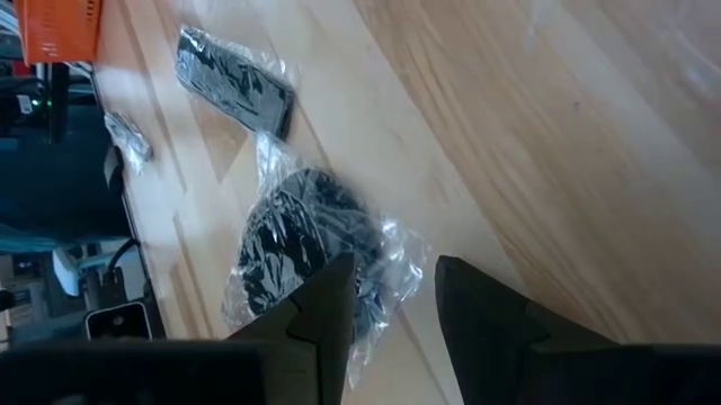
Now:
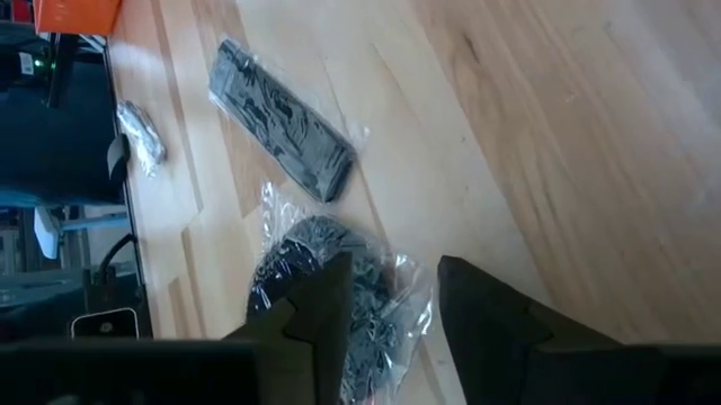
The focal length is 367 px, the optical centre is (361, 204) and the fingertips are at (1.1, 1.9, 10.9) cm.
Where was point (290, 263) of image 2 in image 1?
[283, 215]
